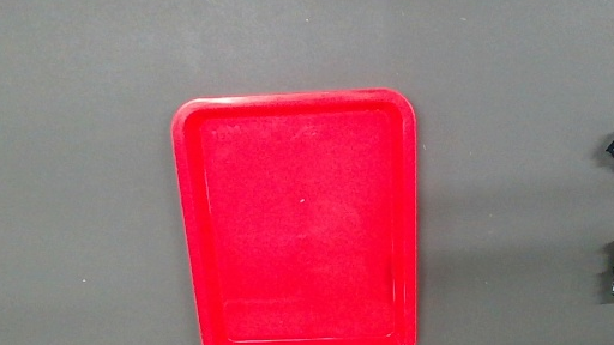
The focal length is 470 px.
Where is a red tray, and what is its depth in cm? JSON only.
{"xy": [298, 181], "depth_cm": 54.2}
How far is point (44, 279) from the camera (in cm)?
58.1
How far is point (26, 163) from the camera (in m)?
0.54
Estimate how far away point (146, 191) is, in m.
0.55
